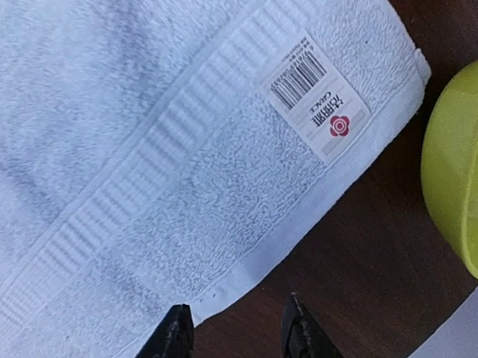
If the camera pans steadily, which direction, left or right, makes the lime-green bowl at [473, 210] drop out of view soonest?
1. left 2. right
1
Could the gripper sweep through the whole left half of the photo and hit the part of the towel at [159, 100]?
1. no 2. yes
2
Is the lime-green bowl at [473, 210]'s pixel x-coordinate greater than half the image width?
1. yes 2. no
1
